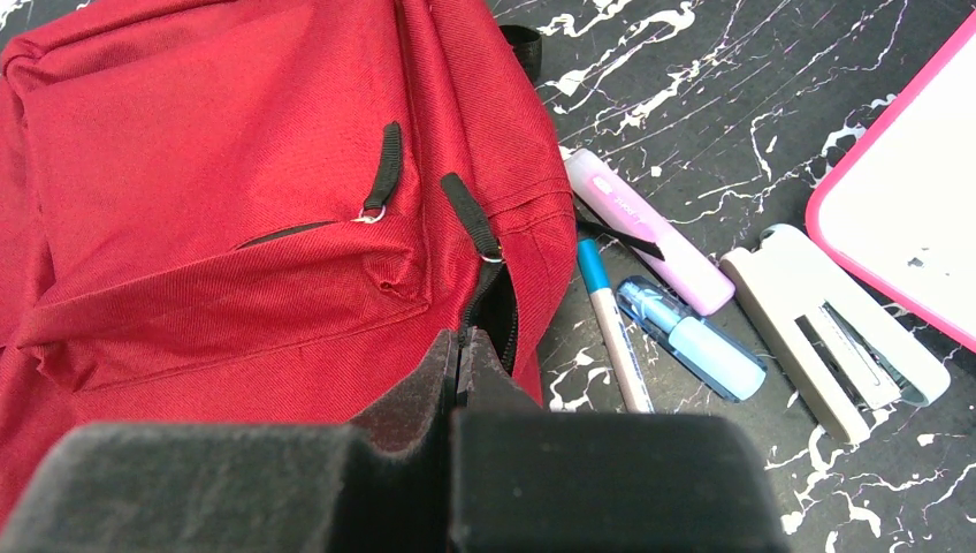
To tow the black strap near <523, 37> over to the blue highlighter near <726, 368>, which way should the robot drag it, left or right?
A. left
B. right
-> B.
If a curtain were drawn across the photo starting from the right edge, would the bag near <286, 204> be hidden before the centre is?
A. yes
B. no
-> B.
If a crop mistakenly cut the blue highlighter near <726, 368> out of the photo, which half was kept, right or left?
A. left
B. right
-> A.
